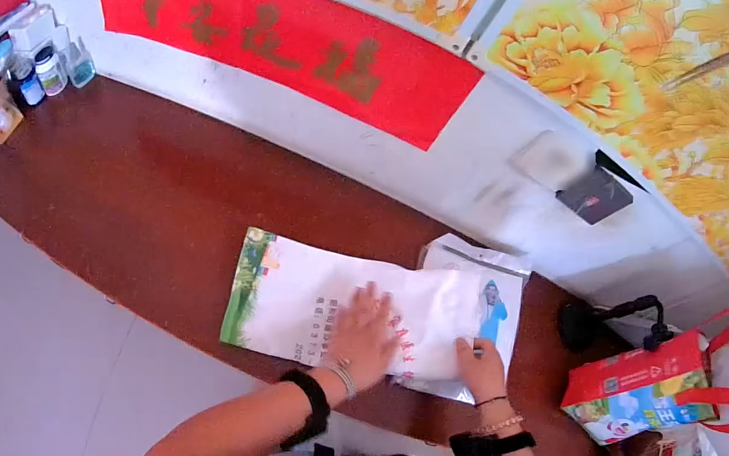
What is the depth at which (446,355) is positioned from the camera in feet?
1.668

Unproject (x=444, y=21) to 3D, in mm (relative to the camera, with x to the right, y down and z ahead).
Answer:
(80, -215, 332)

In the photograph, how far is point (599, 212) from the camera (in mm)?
476

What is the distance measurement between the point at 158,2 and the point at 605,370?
94.1cm

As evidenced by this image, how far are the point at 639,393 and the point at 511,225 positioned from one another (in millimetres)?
366

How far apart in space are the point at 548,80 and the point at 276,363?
0.498 m

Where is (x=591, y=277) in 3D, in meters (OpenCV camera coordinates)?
(0.441, 0.088, 0.613)

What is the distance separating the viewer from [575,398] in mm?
523

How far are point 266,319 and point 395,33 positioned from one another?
40.8 cm

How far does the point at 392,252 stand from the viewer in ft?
2.026

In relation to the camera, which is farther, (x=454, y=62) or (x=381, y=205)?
(x=381, y=205)

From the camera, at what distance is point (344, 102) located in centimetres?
50.7

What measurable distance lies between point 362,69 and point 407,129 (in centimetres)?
11.2

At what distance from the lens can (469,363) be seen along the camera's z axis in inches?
18.74

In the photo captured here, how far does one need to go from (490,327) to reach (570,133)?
0.331 metres

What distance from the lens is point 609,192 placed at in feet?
1.430

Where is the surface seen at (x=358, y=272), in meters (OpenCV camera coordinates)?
(-0.010, 0.067, 0.557)

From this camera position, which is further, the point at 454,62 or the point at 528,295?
the point at 528,295

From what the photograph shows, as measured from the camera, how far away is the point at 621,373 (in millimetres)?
463

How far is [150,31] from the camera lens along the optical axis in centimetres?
47.6
